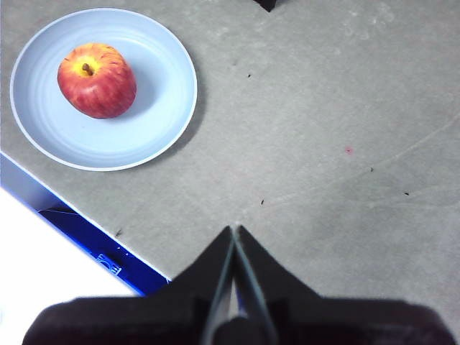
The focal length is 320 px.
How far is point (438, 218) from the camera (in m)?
0.41
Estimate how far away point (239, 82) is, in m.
0.41
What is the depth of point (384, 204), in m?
0.40
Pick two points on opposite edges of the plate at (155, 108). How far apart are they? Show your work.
Physical span ≈ 19.8 cm
Edges: (10, 89), (197, 89)
Span in pixels = 197 - 10 = 187 px
